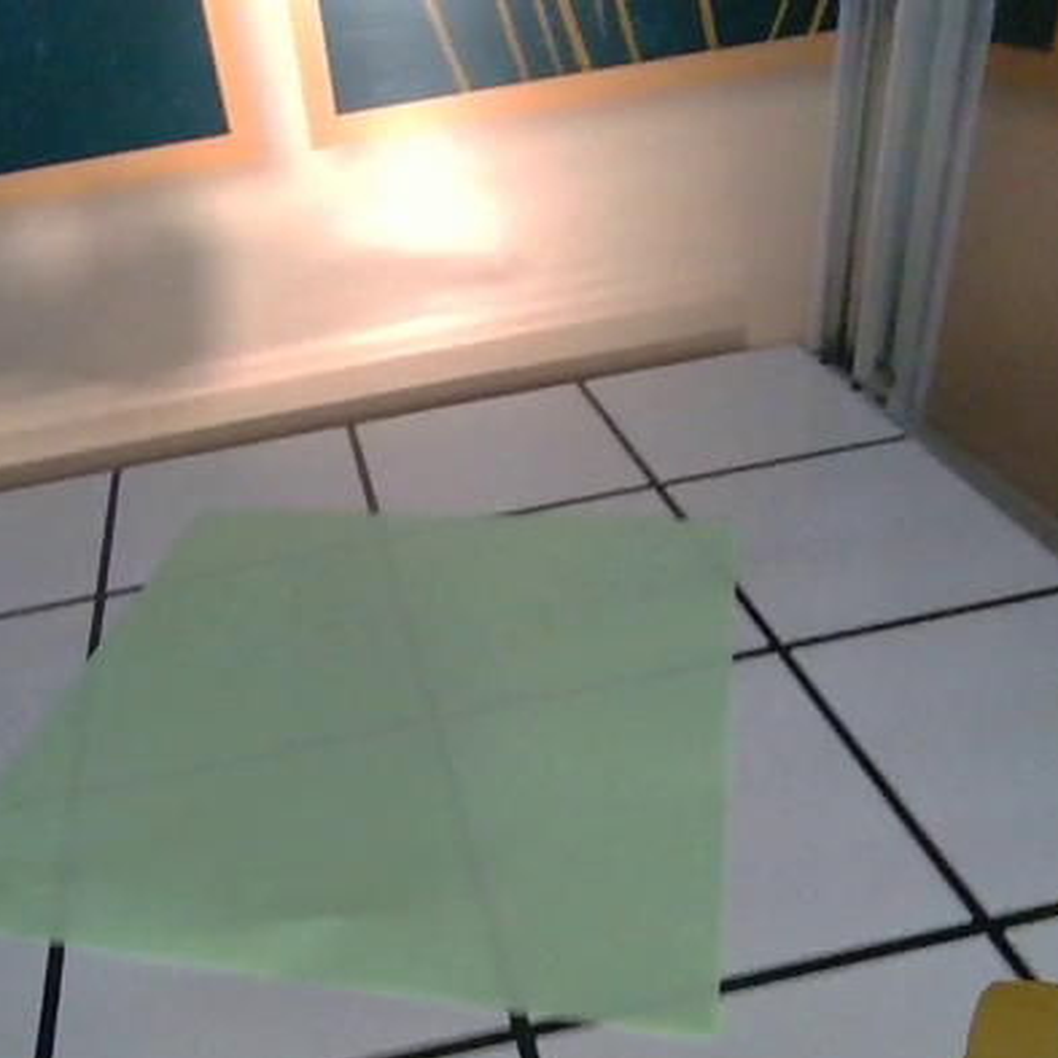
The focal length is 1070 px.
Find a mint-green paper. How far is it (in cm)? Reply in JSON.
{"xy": [370, 752], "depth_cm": 29.1}
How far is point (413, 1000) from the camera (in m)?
0.23
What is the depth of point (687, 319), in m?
0.49
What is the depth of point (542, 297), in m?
0.47
